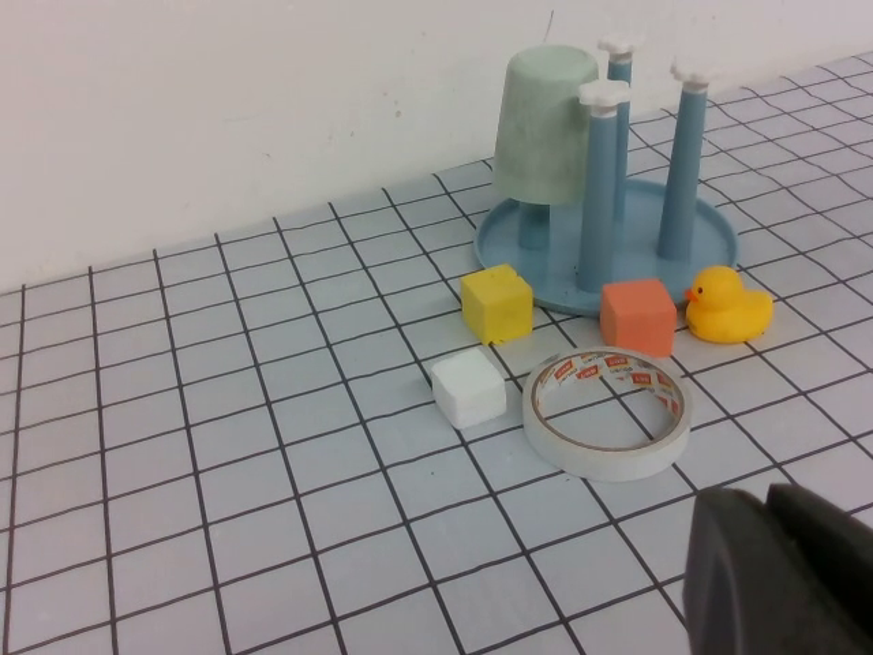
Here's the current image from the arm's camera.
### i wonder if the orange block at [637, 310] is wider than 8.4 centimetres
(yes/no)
No

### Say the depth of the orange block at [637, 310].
0.455 metres

